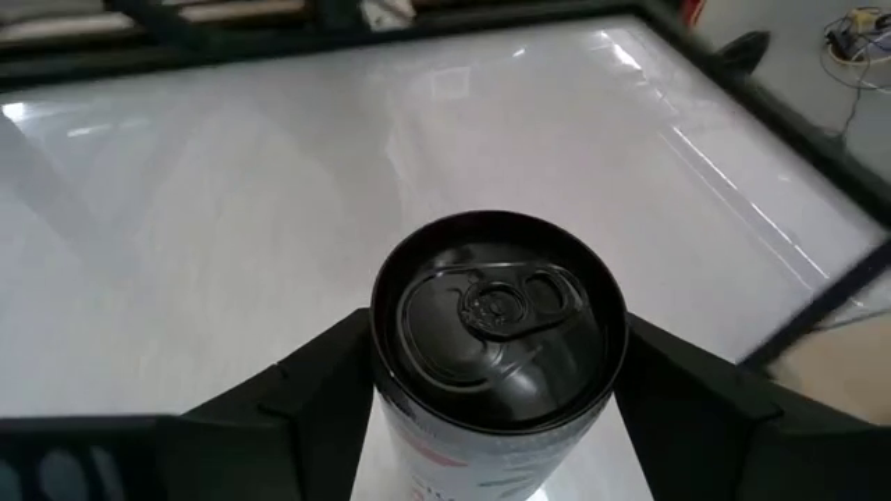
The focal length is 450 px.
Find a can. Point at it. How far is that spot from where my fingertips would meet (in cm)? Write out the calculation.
Where the fingertips would meet: pixel (493, 329), depth ≈ 10.9 cm
Can: pixel (499, 329), depth ≈ 9.3 cm
Ahead = object depth − fingertip depth = 9.3 − 10.9 = -1.6 cm
Right of the fingertips ≈ 0.0 cm
Down from the fingertips ≈ -0.3 cm
Straight-line distance = √(ahead² + right² + down²) = √((-1.6)² + 0.0² + (-0.3)²) = 1.6 cm
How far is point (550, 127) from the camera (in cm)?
43.3
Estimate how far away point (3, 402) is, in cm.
24.9
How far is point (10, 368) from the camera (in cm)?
26.1
